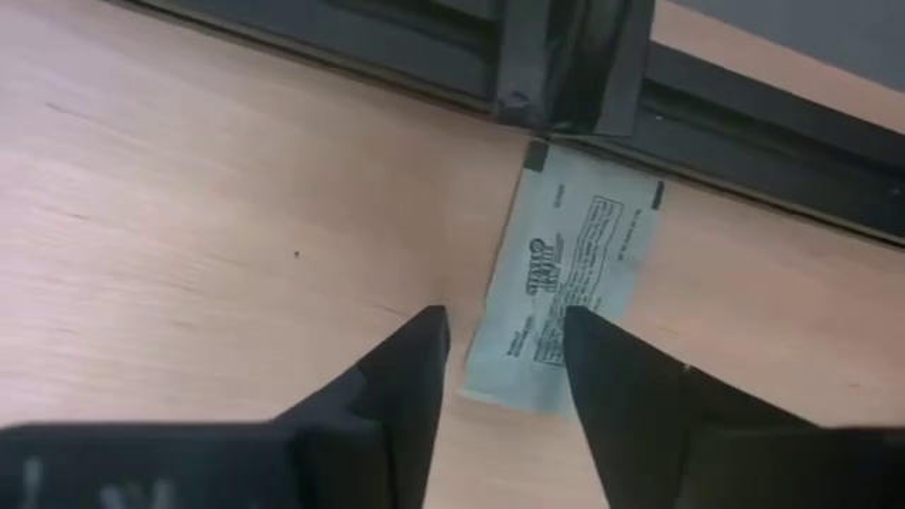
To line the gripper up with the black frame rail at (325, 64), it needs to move 3 cm to the left.
